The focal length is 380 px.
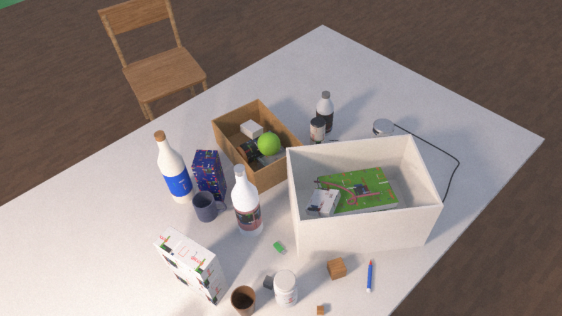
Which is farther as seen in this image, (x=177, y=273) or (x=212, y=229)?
(x=212, y=229)

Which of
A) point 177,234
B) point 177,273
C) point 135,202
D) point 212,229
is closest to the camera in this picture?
point 177,234

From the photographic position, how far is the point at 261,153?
1.359 metres

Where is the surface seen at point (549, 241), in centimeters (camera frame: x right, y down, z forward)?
(145.1, 45.0, 206.7)

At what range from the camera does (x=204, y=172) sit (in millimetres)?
1153

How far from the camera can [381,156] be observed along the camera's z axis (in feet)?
3.970

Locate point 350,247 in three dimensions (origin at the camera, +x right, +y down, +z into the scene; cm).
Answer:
(20.1, 25.9, 110.8)

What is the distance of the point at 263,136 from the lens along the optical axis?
1.285 meters

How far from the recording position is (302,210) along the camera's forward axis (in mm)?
1249

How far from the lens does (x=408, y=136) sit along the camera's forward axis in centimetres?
115.2

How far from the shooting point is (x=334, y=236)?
1048 millimetres

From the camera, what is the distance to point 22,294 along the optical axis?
1.111 meters

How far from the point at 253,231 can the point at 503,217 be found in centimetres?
168.8

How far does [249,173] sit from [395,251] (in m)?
0.511

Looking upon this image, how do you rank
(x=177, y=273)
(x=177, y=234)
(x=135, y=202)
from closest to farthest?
(x=177, y=234) → (x=177, y=273) → (x=135, y=202)

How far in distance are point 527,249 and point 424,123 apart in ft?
3.708

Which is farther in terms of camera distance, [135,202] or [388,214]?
[135,202]

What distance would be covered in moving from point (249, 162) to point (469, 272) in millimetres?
1378

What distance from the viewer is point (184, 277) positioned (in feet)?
3.390

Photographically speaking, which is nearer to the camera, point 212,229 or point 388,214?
point 388,214

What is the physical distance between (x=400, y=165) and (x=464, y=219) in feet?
0.842

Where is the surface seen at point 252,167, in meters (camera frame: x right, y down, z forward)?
(-0.103, 0.033, 1.377)

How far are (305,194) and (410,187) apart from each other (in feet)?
1.112
